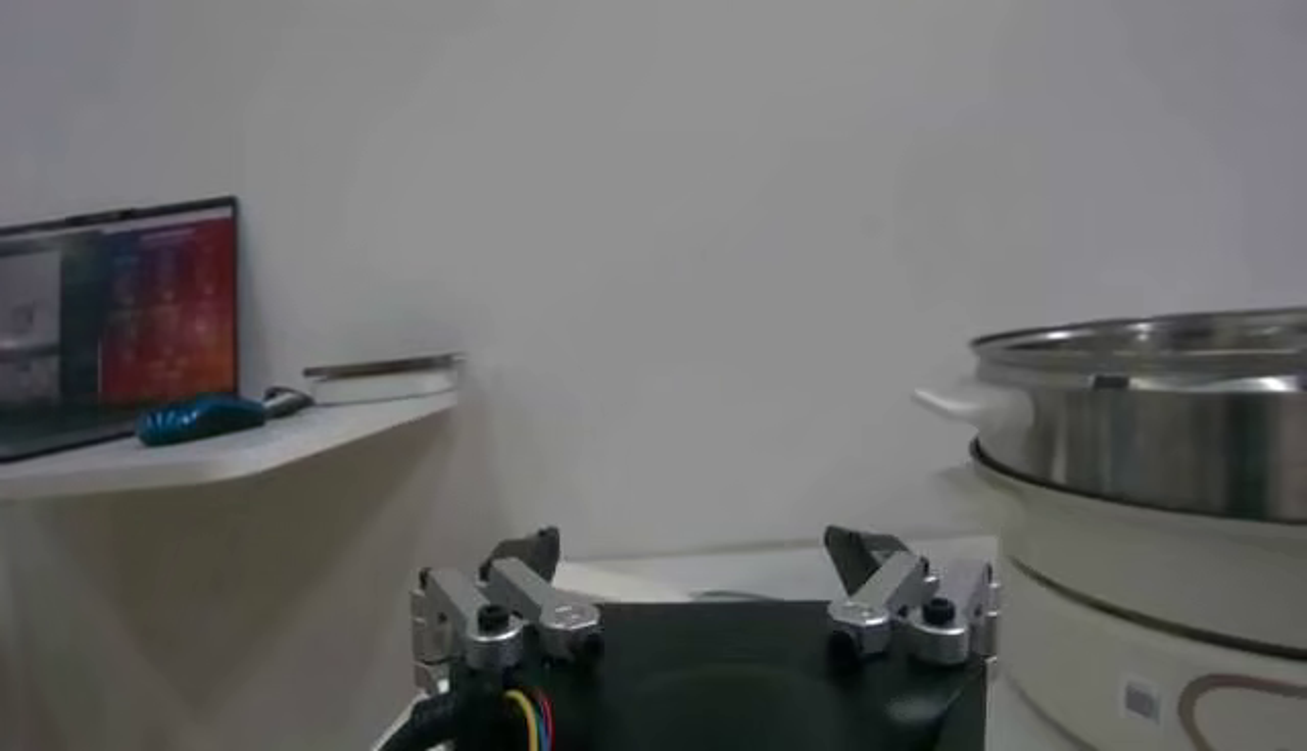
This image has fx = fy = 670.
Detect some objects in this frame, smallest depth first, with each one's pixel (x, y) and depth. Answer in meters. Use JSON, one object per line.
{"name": "stainless steel steamer pot", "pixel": [1203, 413], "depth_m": 0.280}
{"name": "white electric cooker", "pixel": [1148, 476], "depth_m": 0.297}
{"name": "laptop", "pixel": [107, 319], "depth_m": 0.718}

